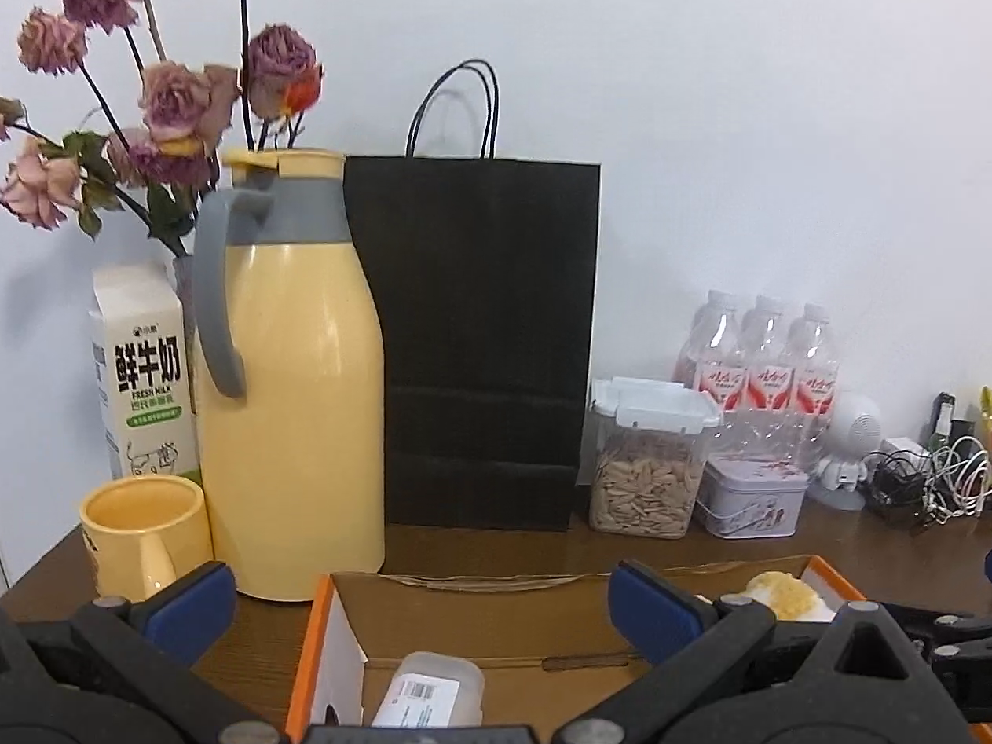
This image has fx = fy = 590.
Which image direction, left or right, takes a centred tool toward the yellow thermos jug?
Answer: Left.
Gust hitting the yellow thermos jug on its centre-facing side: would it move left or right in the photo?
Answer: Left.
